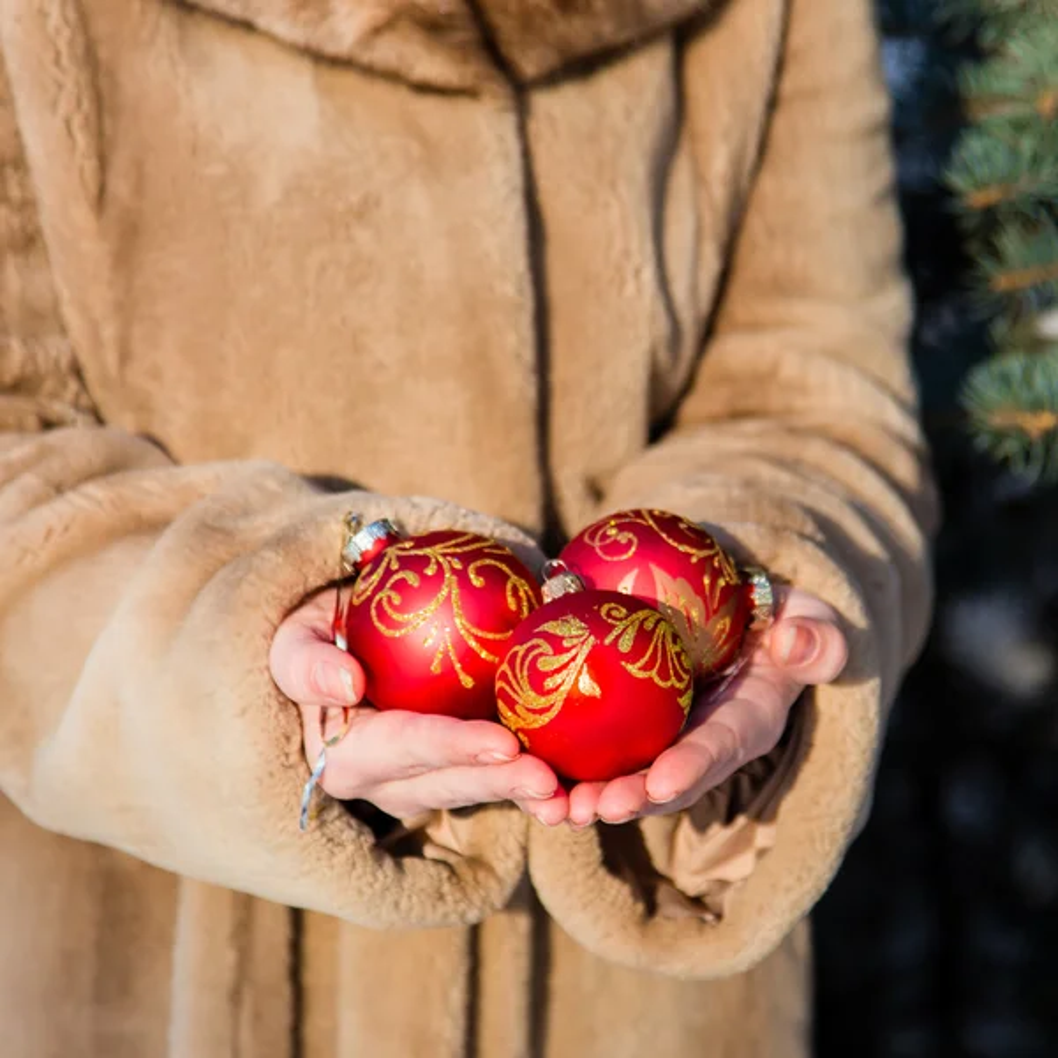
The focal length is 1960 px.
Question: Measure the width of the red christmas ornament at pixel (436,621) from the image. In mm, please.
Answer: 64 mm

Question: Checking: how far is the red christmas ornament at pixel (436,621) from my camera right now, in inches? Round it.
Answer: 25 in

